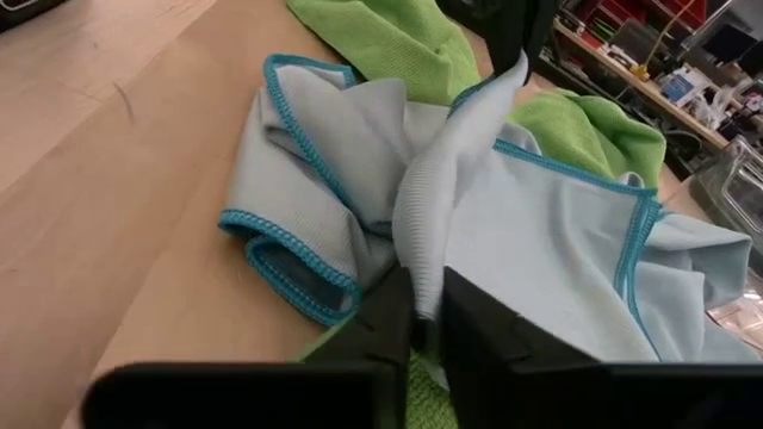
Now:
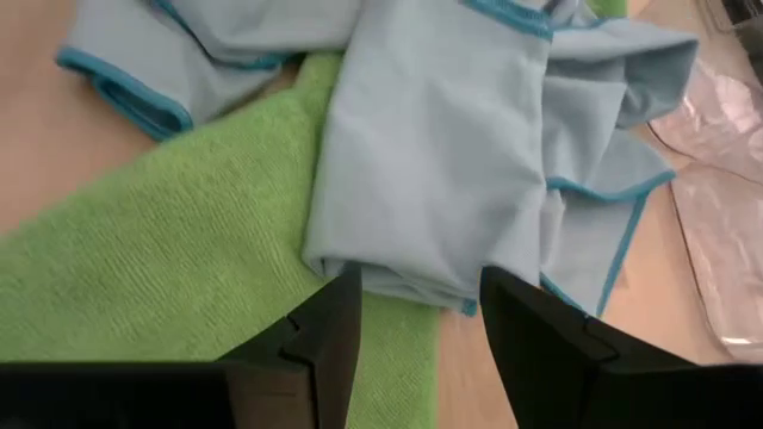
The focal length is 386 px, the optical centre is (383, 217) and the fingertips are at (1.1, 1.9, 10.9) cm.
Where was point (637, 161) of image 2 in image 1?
[728, 352]
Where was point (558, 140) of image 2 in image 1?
[659, 325]
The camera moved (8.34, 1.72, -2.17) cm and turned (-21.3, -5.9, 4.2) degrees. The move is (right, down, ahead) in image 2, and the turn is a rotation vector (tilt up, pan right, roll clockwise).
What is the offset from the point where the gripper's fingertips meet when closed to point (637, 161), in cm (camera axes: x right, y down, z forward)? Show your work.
In image 1: (728, 352)
Lens distortion: small
Without the rotation = (728, 352) rotated by (21.3, 5.9, -4.2) degrees = (791, 181)
Shift in x = 791 − 637 = 154 px
Pixels from centre = 791 − 383 = 408 px
Depth = (focal length × move right − pixels from centre × move ahead) / shift = (386 × 8.34 − 408 × (-2.17)) / 154 = (3219.24 − (-885.36)) / 154 = 4104.6 / 154 = 26.7 cm
Right of the camera ≈ 17.8 cm
Down from the camera ≈ -3.9 cm
Offset = (right, down, depth) − fingertips = (17.8, -3.9, 26.7) − (1.1, 1.9, 10.9) = (16.7, -5.8, 15.8) cm
Between the fingers? no
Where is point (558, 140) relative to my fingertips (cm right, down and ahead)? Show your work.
In image 1: (659, 325)
Lens distortion: small
Without the rotation = (659, 325) rotated by (21.3, 5.9, -4.2) degrees = (718, 158)
Shift in x = 718 − 558 = 160 px
Pixels from centre = 718 − 383 = 335 px
Depth = (focal length × move right − pixels from centre × move ahead) / shift = (386 × 8.34 − 335 × (-2.17)) / 160 = (3219.24 − (-726.95)) / 160 = 3946.19 / 160 = 24.7 cm
Right of the camera = (x − centre x) × depth / focal length = (558 − 383) × 24.7 / 386 = 11.2 cm
Down from the camera = (y − centre y) × depth / focal length = (140 − 217) × 24.7 / 386 = -4.9 cm
Offset = (right, down, depth) − fingertips = (11.2, -4.9, 24.7) − (1.1, 1.9, 10.9) = (10.1, -6.8, 13.8) cm
Between the fingers? no
